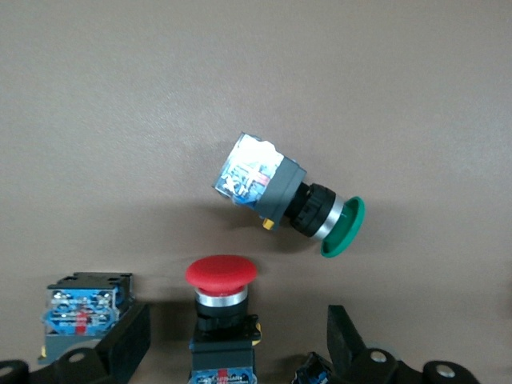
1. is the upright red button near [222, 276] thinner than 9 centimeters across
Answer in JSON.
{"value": true}
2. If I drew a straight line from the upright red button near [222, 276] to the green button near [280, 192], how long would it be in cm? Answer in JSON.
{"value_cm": 5.5}
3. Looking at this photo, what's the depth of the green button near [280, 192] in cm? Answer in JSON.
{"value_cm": 16.5}
